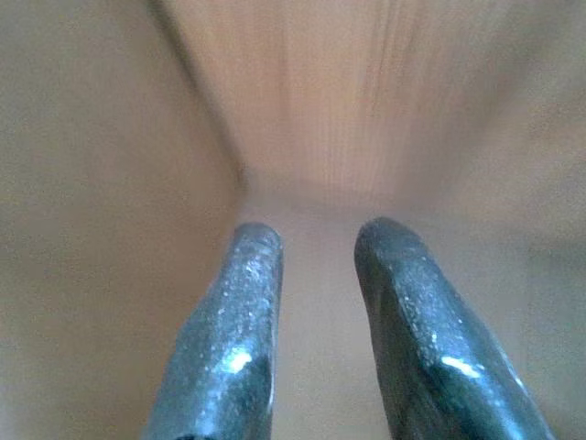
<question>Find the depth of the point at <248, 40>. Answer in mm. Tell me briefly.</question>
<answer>Relative to the camera, the point at <248, 40> sits at a depth of 387 mm.</answer>
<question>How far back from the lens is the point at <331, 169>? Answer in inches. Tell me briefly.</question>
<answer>The depth of the point at <331, 169> is 24.3 in.</answer>
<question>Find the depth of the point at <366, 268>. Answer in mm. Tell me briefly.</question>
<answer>The camera is separated from the point at <366, 268> by 89 mm.</answer>
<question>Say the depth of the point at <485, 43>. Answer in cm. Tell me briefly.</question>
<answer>The camera sees the point at <485, 43> at a depth of 31.3 cm.</answer>
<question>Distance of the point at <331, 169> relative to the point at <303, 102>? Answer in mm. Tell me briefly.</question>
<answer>The estimated distance from the point at <331, 169> to the point at <303, 102> is 173 mm.</answer>
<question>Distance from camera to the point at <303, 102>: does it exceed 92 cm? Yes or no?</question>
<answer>No</answer>
